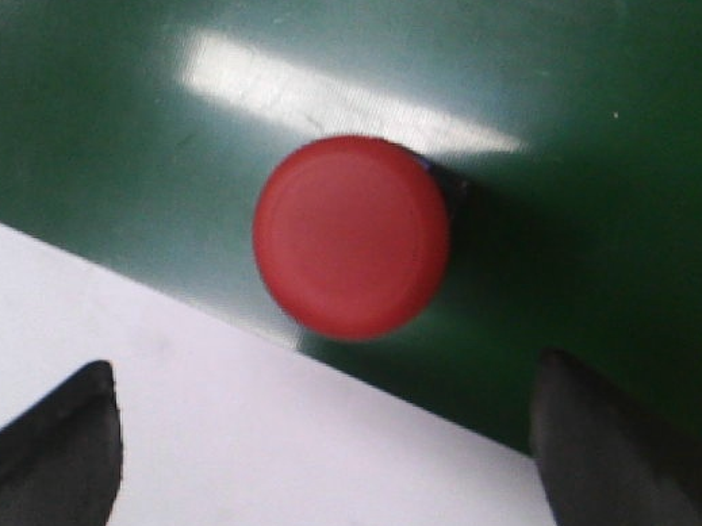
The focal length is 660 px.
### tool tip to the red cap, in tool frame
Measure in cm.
0.2 cm to the right, 3.0 cm up and 0.6 cm forward

